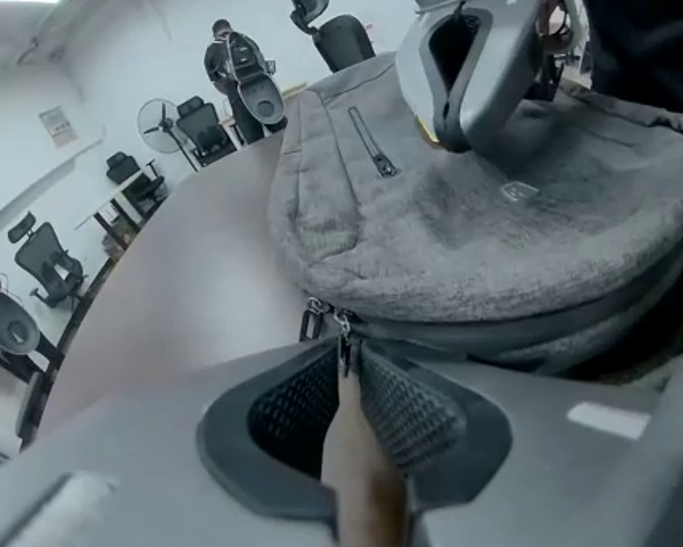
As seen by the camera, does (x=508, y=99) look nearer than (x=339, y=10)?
Yes

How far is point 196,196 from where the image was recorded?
0.449 m

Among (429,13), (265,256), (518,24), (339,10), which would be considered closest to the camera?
(518,24)

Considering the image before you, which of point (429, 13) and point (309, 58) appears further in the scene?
point (309, 58)

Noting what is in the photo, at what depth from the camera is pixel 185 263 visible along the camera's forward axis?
10.79 inches

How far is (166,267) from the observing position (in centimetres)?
28.5

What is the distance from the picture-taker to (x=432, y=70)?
0.089m

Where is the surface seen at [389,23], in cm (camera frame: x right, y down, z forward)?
(56.1, -295.0, 187.0)

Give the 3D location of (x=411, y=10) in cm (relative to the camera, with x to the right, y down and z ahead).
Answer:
(84.5, -312.6, 175.1)

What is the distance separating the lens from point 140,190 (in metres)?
2.773

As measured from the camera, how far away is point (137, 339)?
0.210 metres

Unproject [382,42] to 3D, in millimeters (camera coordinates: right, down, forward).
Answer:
(490, -2754, 2033)

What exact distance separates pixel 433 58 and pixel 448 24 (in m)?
0.033

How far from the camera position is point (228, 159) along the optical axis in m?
0.567

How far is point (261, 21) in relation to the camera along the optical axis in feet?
5.996

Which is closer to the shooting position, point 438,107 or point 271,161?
point 438,107

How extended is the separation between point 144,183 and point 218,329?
4079mm

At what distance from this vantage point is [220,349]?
0.172 metres

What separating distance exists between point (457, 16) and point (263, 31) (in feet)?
11.250

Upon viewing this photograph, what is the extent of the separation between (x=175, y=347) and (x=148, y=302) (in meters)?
0.106

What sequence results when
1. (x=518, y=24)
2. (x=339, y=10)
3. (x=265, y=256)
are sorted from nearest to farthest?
(x=518, y=24), (x=265, y=256), (x=339, y=10)

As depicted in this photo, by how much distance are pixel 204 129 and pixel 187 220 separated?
2.927m

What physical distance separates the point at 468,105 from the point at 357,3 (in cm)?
342.7
